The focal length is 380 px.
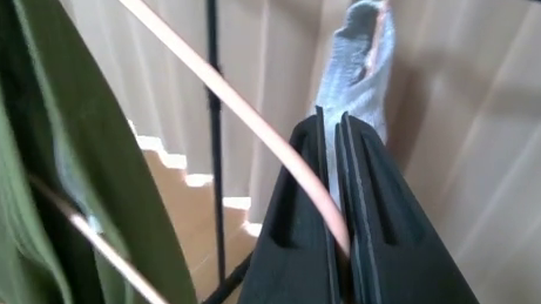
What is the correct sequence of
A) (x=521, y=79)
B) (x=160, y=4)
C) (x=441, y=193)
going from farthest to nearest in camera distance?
(x=160, y=4)
(x=441, y=193)
(x=521, y=79)

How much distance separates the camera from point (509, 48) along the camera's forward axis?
22.22 inches

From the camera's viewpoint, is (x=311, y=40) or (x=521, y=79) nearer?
(x=521, y=79)

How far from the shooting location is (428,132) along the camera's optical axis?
74.1cm

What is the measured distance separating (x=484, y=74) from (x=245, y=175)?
2.708ft

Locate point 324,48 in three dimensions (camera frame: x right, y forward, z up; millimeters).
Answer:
(117, 804, 221)

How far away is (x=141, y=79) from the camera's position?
1.35 meters

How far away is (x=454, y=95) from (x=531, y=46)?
150 mm

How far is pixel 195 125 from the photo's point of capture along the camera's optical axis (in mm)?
1312

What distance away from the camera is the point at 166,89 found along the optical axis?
129.4 centimetres

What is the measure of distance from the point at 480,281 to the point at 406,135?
1.363 ft

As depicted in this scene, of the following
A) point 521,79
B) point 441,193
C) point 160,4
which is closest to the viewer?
point 521,79

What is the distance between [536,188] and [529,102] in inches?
6.96

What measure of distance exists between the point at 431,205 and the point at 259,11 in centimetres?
59.0

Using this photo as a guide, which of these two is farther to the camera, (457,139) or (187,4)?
(187,4)

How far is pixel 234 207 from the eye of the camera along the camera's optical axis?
1455mm

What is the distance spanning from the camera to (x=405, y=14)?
2.101 ft

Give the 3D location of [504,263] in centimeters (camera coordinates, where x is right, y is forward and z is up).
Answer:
(51.9, 79.8, -24.9)

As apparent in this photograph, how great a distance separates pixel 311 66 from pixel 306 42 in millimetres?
56

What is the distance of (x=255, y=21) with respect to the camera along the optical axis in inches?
34.54

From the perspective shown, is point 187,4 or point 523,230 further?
point 187,4

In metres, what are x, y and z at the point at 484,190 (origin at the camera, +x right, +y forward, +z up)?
(0.434, 0.733, -0.079)

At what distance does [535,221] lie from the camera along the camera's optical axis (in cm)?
69.5
